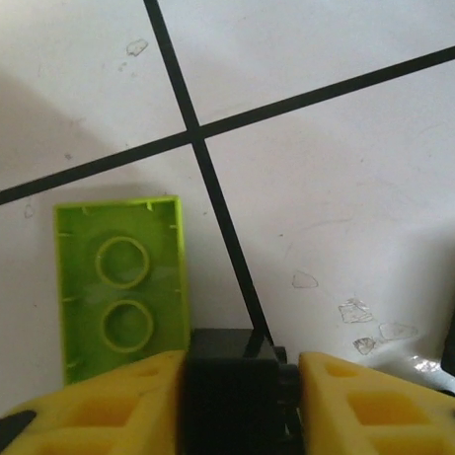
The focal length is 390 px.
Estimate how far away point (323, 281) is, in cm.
11.2
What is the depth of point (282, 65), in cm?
11.5
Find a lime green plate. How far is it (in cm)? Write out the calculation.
Pixel: (122, 280)
Opposite edges: (59, 294), (185, 285)
Apparent size = √((185 − 59)² + (294 − 285)²) = 126 px
Real size ≈ 3.5 cm
Distance = focal length × real size / apparent size = 390 × 3.5 / 126 = 10.8 cm
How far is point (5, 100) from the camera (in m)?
0.111
